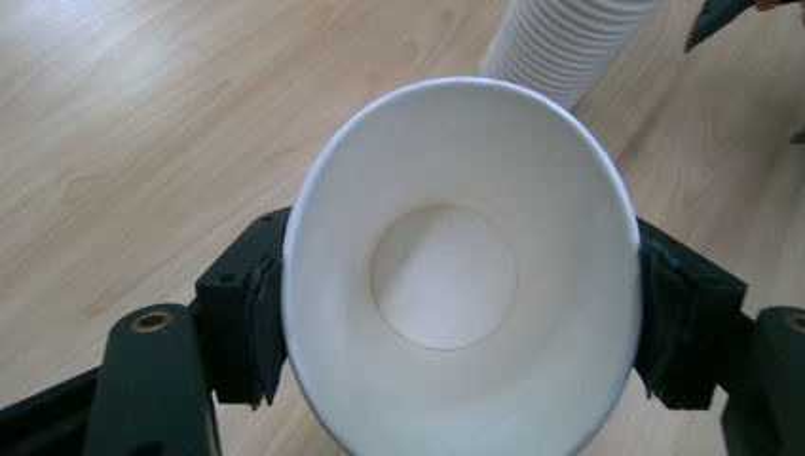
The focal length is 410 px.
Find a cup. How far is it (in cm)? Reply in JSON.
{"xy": [456, 274], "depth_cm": 13.4}
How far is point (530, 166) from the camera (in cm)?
9.8
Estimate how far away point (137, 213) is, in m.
0.213
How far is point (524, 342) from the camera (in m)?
0.107
